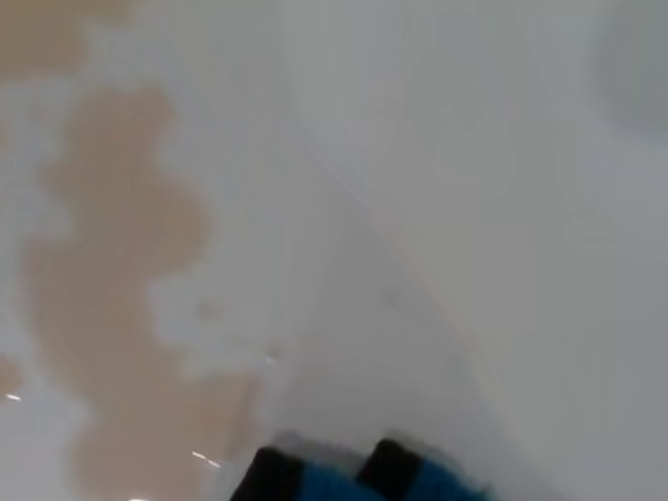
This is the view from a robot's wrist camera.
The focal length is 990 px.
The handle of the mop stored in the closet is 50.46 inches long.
Compute the depth of the stains at <117, 289> in camera coordinates.
0.210m

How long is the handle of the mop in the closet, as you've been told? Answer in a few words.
50.46 inches

the depth at pixel <409, 427>?
0.209m

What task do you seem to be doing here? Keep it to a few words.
Possibly cleaning up a spill

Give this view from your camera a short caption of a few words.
Brown patches on a glossy white surface

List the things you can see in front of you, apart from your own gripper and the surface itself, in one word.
Stains

does pixel <635, 449> sit further than 0.12m away from the lens
yes

